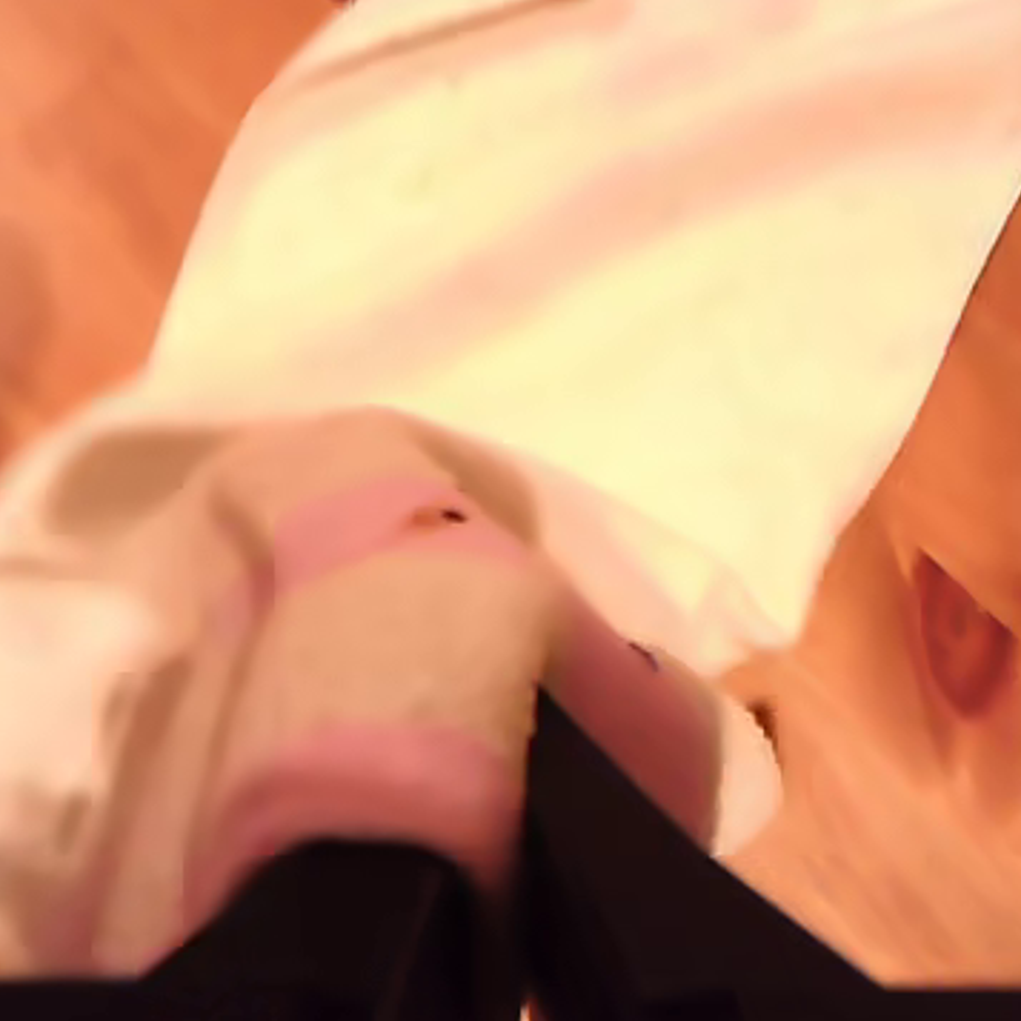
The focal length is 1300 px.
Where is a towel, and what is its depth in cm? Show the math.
Location: (607, 227)
Endpoints: (176, 292), (818, 566)
Apparent span = sqrt((818 - 176)^2 + (566 - 292)^2) = 698 px
Actual span ≈ 18.2 cm
Depth = focal length * actual span / apparent span = 1300 * 18.2 / 698 = 33.9 cm
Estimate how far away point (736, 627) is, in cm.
32.4
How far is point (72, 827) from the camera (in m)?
0.315
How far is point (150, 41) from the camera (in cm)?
36.8
